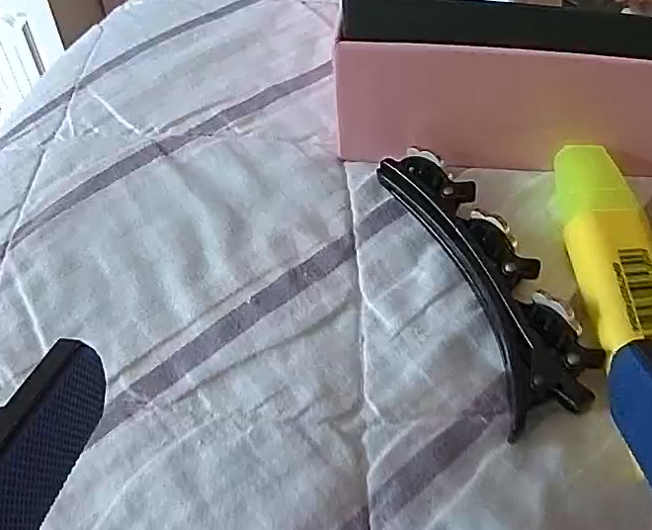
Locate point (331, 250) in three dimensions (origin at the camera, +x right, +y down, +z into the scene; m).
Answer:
(0.002, -0.004, 0.171)

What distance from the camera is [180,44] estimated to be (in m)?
0.23

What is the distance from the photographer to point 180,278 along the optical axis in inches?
6.52

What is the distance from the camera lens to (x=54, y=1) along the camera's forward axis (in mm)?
928

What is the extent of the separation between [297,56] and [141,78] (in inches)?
2.44

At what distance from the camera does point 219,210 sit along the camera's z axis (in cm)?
18.0

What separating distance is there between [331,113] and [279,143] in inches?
0.92

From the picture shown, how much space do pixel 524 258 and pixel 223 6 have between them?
0.572ft

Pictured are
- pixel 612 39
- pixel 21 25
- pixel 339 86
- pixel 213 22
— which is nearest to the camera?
pixel 612 39

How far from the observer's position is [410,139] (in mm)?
185

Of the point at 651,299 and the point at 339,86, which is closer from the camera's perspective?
the point at 651,299

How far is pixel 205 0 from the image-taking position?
0.841 feet

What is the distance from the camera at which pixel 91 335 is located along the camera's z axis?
15.5 centimetres

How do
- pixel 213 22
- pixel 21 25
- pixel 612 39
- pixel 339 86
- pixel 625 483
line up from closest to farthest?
1. pixel 625 483
2. pixel 612 39
3. pixel 339 86
4. pixel 213 22
5. pixel 21 25

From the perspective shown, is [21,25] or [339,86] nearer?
[339,86]

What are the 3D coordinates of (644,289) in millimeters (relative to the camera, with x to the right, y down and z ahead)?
(81, 9, 142)

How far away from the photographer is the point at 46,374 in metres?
0.10

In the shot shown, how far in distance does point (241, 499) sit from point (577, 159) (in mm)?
133

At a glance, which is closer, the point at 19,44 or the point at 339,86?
the point at 339,86

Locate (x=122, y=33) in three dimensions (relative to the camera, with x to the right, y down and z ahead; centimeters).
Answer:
(-9.1, -9.9, 24.3)

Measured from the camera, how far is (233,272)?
16.7cm

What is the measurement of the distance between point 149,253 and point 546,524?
0.13 metres

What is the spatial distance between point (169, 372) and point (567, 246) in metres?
0.11
